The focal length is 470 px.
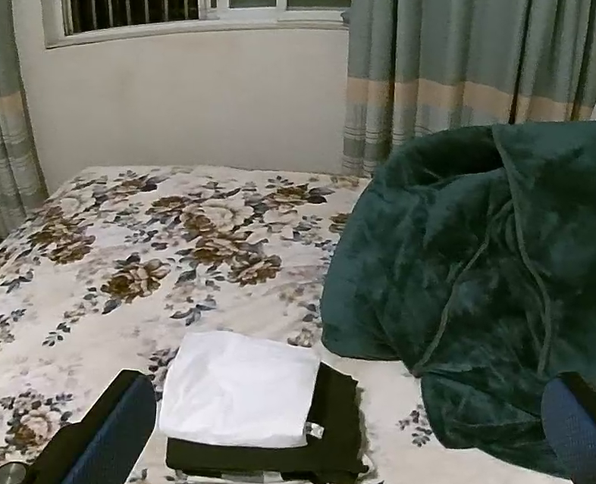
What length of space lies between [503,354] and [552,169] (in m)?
0.416

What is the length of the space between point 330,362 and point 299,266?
1.001ft

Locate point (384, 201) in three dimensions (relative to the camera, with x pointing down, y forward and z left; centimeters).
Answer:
(-9.4, 106.4, -19.9)

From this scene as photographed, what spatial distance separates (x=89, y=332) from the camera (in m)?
0.966

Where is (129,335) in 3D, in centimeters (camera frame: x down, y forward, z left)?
(20.4, 96.5, 37.5)

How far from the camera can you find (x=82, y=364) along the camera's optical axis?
0.891 metres

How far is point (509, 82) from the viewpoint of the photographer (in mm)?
1364

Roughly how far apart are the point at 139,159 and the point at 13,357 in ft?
3.861

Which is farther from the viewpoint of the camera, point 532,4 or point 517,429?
point 532,4

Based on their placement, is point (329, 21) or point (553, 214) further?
point (329, 21)

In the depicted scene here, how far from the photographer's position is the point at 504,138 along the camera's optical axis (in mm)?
1013

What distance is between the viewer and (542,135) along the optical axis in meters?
0.966

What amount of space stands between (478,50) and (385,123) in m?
0.413

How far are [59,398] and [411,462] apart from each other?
26.81 inches

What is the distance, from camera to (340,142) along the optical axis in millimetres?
1689

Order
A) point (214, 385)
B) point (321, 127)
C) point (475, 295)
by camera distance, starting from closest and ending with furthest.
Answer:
point (214, 385) < point (475, 295) < point (321, 127)

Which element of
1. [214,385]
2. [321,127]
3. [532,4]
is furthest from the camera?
[321,127]

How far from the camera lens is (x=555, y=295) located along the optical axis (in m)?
0.796

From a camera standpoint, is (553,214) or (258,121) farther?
(258,121)

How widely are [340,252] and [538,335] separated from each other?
1.513 feet

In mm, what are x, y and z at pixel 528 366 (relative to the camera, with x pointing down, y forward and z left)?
(238, 773, -430)

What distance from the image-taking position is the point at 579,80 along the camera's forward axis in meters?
1.315

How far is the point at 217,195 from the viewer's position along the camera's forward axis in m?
1.445
